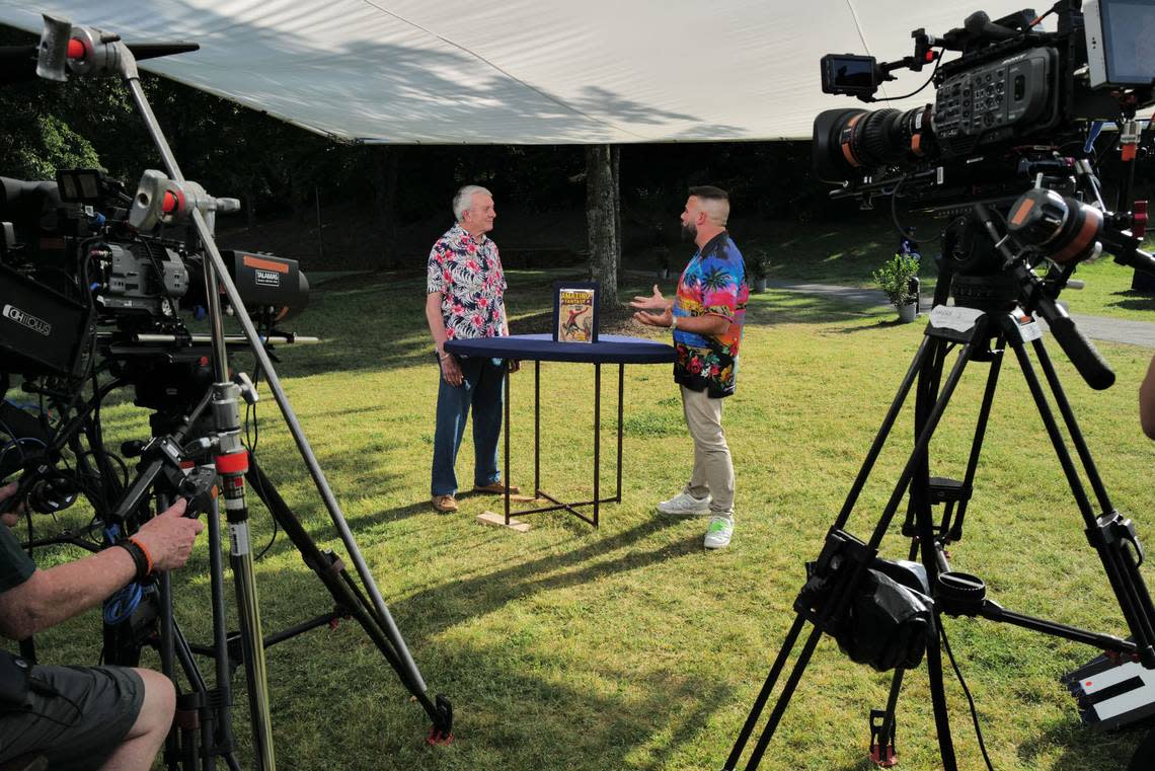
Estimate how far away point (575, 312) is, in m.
4.355
